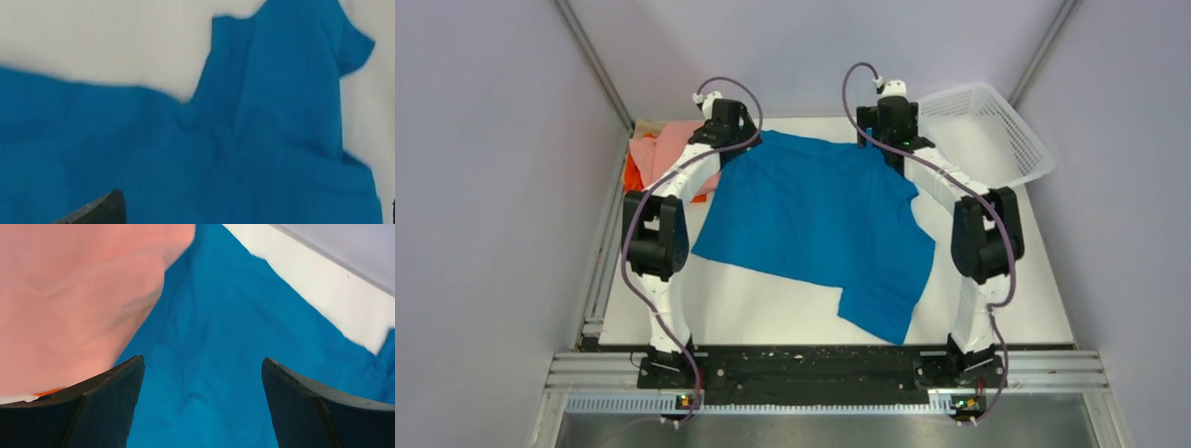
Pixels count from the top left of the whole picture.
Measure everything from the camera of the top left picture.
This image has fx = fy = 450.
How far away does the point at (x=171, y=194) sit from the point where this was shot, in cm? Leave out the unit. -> 29.2
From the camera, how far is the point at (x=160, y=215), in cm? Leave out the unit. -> 28.9
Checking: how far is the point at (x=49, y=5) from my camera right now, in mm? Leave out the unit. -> 338
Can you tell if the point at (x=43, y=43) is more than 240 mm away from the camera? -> yes
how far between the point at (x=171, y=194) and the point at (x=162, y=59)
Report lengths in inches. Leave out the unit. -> 3.7
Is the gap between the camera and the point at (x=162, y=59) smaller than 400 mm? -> yes
